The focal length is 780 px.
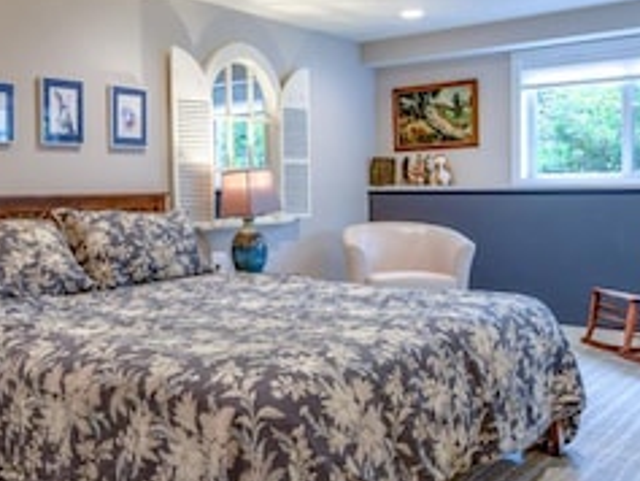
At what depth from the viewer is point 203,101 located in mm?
4873

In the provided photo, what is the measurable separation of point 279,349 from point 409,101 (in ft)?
16.7

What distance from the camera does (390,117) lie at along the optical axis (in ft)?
23.4

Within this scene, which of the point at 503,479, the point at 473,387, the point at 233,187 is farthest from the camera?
the point at 233,187

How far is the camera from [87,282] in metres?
3.44

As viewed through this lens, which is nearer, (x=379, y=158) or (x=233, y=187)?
(x=233, y=187)

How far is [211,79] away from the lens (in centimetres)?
500

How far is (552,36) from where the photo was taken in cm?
613

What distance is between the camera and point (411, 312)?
3008mm

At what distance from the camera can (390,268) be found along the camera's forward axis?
18.9ft

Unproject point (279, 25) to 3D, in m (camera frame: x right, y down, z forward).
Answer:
(-0.32, -1.56, 5.73)

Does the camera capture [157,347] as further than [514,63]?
No

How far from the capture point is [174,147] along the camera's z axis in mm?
4682

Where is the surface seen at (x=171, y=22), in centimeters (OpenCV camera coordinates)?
(-92, -135, 473)

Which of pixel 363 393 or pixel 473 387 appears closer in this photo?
pixel 363 393

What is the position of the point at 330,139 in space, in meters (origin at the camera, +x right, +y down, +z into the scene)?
(0.04, -0.82, 6.47)

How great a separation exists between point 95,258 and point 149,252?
0.31 meters

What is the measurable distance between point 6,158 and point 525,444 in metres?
2.58

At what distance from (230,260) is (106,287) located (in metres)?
1.69

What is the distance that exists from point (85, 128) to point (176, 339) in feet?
7.03

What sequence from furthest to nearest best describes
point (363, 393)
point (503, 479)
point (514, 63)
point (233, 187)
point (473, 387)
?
point (514, 63) > point (233, 187) > point (503, 479) > point (473, 387) > point (363, 393)

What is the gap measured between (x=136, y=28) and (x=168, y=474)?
3.18m

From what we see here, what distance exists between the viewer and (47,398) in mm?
2201
